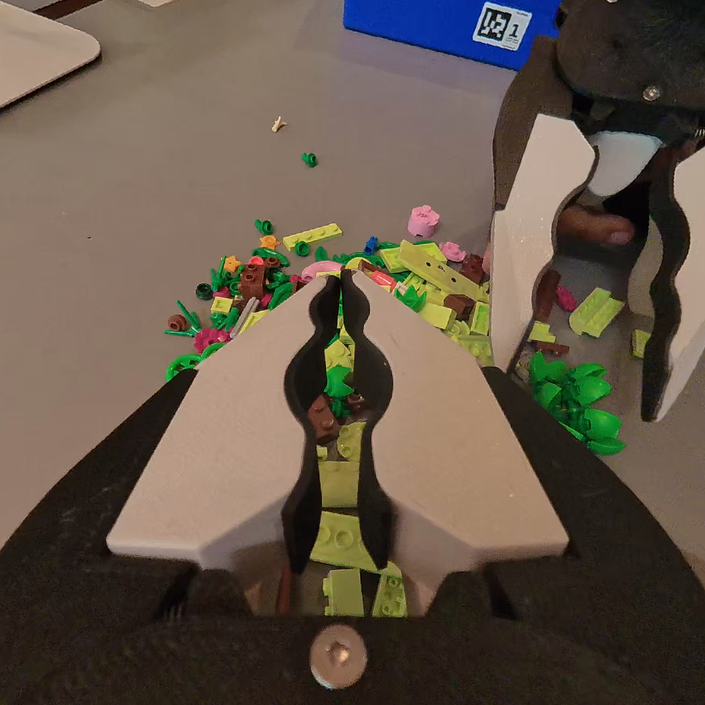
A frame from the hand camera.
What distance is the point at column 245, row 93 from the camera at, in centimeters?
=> The point at column 245, row 93 sits about 32.8 cm away.
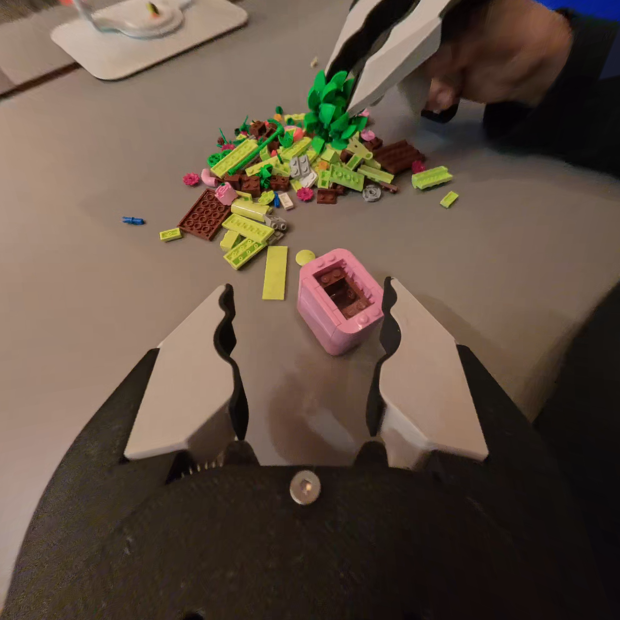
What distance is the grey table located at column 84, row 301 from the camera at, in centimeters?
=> The grey table located at column 84, row 301 sits about 19.7 cm away.
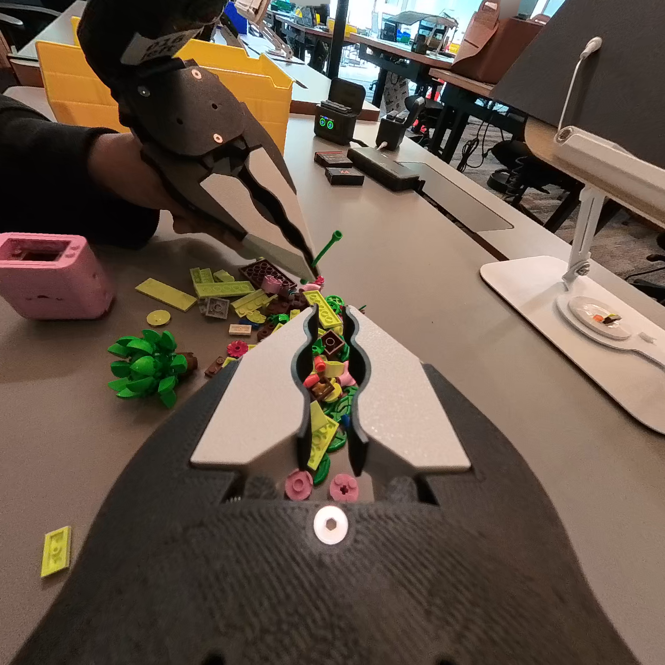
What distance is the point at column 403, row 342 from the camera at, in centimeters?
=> The point at column 403, row 342 sits about 24.3 cm away.
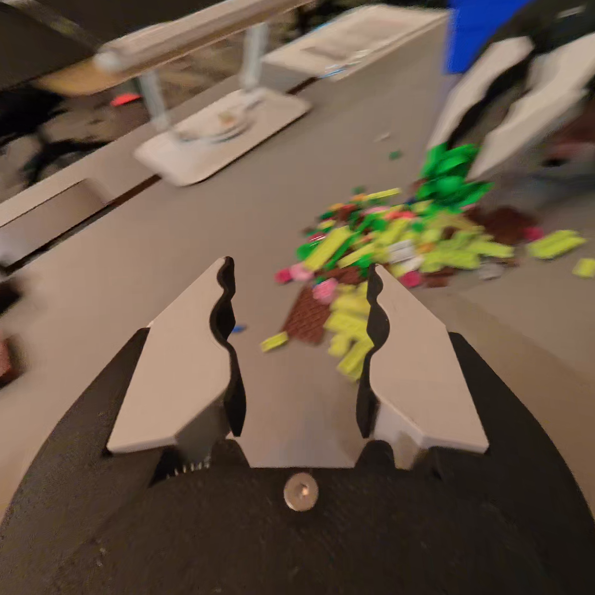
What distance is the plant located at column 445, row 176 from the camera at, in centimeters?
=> The plant located at column 445, row 176 sits about 17.4 cm away.
